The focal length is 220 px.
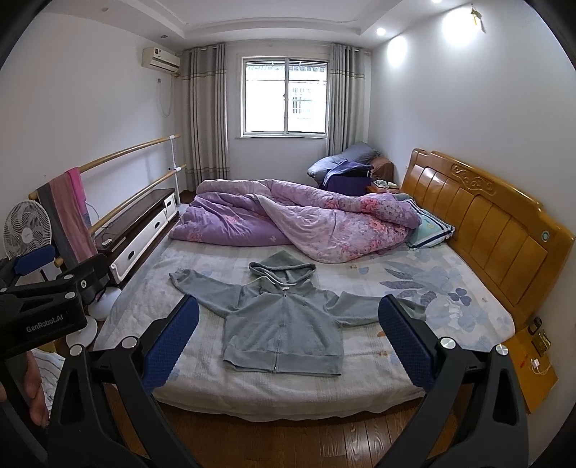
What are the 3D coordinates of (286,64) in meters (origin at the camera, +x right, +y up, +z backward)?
(-0.037, 2.699, -2.796)

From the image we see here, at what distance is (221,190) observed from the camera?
1.768 metres

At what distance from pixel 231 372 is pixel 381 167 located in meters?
2.729

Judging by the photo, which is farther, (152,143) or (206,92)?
(206,92)

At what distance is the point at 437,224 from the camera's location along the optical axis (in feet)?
4.543

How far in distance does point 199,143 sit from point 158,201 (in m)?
1.446

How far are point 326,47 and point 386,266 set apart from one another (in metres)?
3.484

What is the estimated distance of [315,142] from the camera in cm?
336.6

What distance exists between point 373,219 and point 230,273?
0.910m

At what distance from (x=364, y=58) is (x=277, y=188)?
114.95 inches

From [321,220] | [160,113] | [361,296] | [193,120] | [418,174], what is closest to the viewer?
[361,296]

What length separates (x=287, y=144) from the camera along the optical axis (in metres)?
3.369

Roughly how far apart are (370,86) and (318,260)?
3253 millimetres

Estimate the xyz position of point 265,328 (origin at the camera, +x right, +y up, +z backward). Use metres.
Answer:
(-0.091, -0.379, -0.823)

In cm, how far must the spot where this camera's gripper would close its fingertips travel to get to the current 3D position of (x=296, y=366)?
69.1

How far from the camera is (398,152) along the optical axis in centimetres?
237.8

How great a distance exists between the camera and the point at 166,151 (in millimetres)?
2812

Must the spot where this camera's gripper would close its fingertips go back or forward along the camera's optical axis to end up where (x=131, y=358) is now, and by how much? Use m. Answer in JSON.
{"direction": "back", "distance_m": 0.069}

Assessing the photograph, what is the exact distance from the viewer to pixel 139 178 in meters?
2.252

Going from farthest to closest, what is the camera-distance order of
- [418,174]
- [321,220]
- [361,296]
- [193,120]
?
[193,120], [418,174], [321,220], [361,296]

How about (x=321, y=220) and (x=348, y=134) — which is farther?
(x=348, y=134)

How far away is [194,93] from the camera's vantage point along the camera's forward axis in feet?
8.989

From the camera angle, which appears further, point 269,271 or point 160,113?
point 160,113

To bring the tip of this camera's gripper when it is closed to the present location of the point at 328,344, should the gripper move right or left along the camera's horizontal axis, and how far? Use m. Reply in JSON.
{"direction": "right", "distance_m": 0.152}

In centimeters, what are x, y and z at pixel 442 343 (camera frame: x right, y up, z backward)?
(6.5, -4.7, -6.8)

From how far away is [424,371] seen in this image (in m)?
0.065

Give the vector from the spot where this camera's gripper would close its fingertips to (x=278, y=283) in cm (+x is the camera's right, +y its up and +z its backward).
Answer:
(-4.9, -20.0, -89.9)
